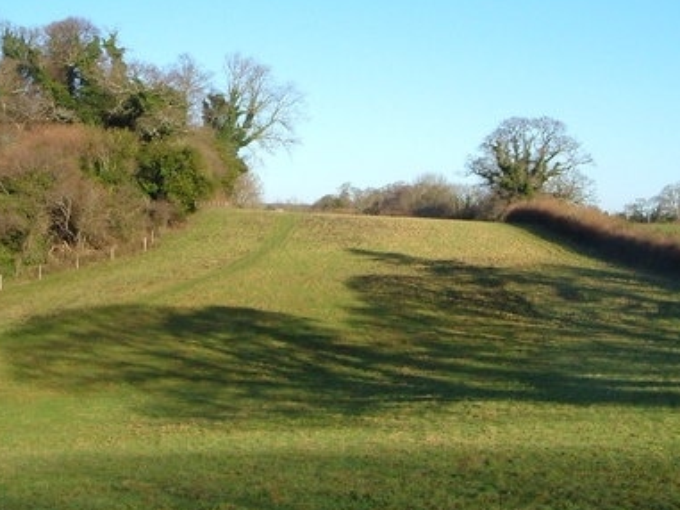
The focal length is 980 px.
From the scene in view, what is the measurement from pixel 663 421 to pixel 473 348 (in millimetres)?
14479

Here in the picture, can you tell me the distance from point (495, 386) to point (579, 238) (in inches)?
1326

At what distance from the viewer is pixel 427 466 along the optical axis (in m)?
14.5

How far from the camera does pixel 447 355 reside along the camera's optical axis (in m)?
31.3

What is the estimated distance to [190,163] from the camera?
59.7 meters

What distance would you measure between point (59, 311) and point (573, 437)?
2999 cm

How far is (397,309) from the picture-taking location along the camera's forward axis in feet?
134

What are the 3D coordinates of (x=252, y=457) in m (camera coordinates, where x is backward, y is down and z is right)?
(-16.63, 3.45, -1.49)

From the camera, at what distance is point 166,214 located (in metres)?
59.1

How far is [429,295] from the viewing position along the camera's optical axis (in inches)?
1714

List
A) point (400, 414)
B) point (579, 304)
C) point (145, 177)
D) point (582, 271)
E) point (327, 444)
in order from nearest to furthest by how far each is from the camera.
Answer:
point (327, 444) < point (400, 414) < point (579, 304) < point (582, 271) < point (145, 177)

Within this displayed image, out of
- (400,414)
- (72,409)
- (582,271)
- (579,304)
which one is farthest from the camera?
(582,271)

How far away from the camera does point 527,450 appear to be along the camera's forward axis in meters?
15.5

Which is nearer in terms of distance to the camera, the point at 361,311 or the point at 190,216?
the point at 361,311

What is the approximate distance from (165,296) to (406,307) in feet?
36.3

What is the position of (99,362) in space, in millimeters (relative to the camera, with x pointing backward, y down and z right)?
(-33452, 3660, -8099)

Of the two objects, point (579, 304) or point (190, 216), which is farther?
point (190, 216)

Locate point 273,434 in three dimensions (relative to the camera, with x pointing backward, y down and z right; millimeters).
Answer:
(-19843, 3648, -1339)

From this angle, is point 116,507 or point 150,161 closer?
point 116,507

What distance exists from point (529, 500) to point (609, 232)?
43.2 meters

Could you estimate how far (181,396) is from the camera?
89.3 feet

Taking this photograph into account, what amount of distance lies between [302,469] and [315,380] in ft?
43.8

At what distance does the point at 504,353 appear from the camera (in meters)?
31.1
